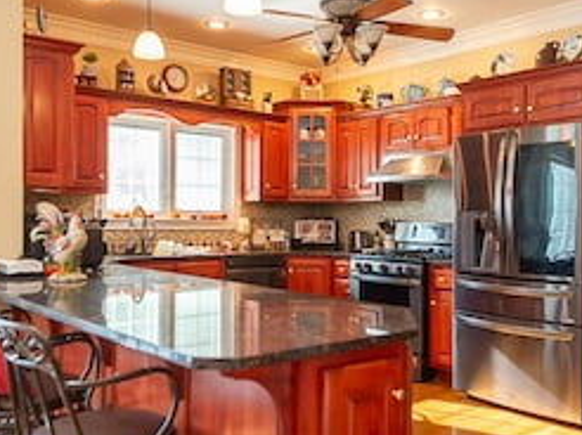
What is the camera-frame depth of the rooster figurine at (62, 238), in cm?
316.8
